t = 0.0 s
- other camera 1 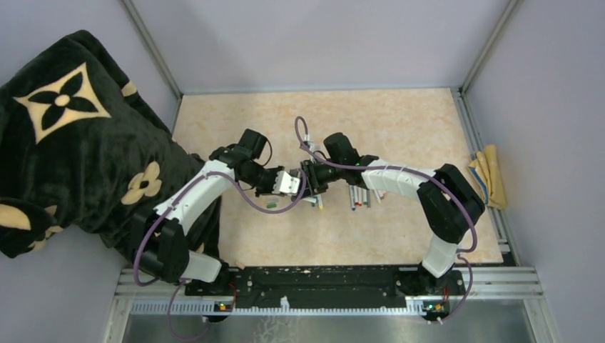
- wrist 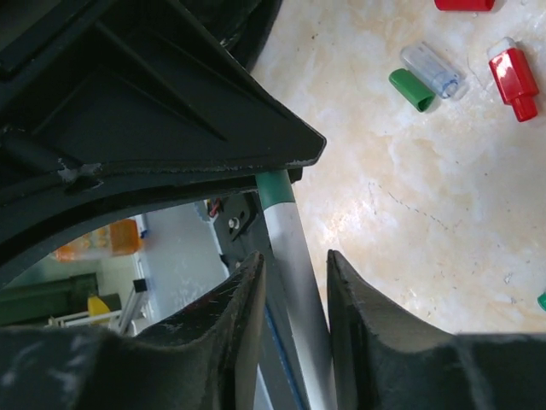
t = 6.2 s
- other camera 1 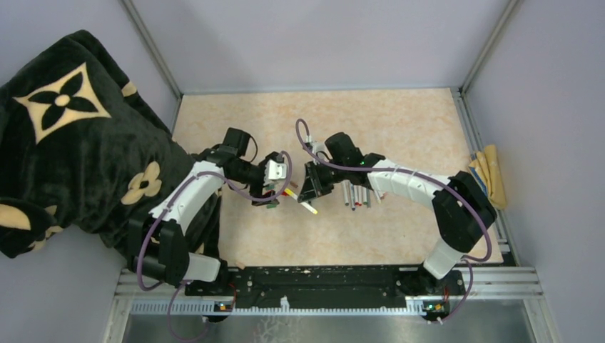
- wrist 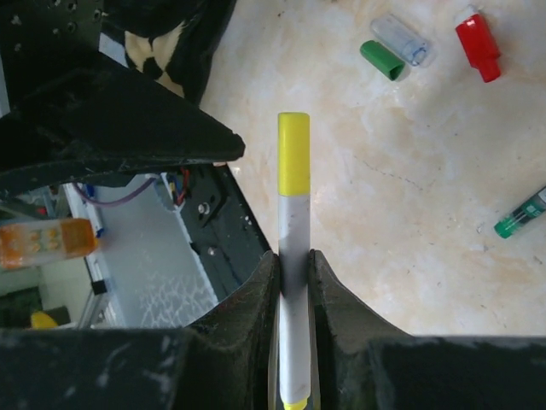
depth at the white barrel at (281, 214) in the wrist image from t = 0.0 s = 13.2 centimetres.
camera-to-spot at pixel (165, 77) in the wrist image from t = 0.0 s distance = 12.3 centimetres.
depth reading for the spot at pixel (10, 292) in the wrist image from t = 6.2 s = 473.8 centimetres.
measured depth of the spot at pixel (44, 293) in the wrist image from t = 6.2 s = 489.8 centimetres.
